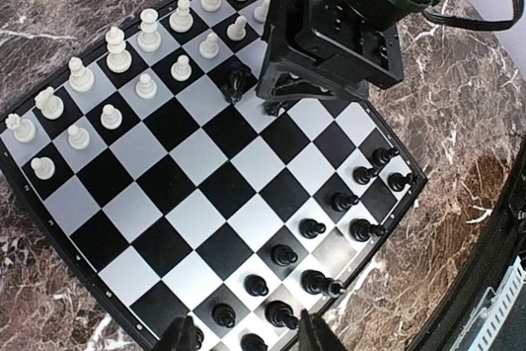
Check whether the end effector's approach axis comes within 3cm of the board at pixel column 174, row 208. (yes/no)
no
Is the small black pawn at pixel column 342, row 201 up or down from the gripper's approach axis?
down
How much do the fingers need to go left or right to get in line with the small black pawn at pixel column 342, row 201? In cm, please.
7.9 to the right
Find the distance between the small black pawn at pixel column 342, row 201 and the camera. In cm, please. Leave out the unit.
25.8
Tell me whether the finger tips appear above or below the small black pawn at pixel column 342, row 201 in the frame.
below
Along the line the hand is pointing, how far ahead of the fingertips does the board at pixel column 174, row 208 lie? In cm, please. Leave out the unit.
13.6
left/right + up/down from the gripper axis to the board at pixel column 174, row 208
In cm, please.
4.9 to the left, 4.6 down
